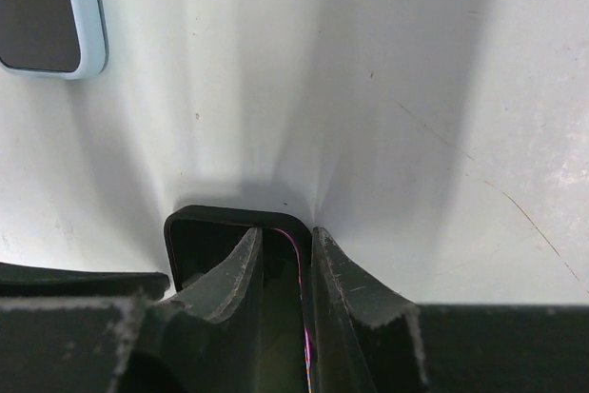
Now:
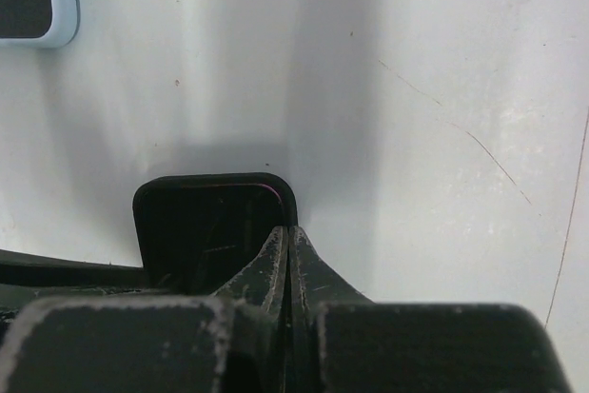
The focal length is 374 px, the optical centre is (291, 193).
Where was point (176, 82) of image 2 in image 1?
[196, 115]
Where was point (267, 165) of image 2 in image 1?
[285, 204]
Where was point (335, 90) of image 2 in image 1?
[354, 135]
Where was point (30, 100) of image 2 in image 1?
[72, 124]
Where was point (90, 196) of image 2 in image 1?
[128, 214]
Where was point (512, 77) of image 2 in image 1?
[564, 135]
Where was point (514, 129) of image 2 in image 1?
[562, 195]
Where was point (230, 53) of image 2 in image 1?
[246, 90]
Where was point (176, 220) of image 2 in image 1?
[200, 250]
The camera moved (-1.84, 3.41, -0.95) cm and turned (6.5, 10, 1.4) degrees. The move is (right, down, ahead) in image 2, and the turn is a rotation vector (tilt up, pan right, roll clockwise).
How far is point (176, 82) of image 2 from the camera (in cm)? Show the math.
Same point in image 1: (196, 115)
Lens distortion: small
Without the rotation = (196, 115) rotated by (-6.5, -10, -1.4) degrees = (123, 158)
Parallax in y = 158 - 82 = 76 px
Pixels from centre = 158 - 193 = -35 px
Depth = (focal length * move down - pixels from centre * move ahead) / parallax = (374 * 3.41 - (-35) * (-0.95)) / 76 = (1275.34 - 33.25) / 76 = 1242.09 / 76 = 16.3 cm
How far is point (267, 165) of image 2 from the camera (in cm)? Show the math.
Same point in image 1: (285, 204)
Lens distortion: small
Without the rotation = (285, 204) rotated by (-6.5, -10, -1.4) degrees = (219, 248)
Parallax in y = 248 - 165 = 83 px
Pixels from centre = 248 - 193 = 55 px
Depth = (focal length * move down - pixels from centre * move ahead) / parallax = (374 * 3.41 - 55 * (-0.95)) / 83 = (1275.34 - (-52.25)) / 83 = 1327.59 / 83 = 16.0 cm
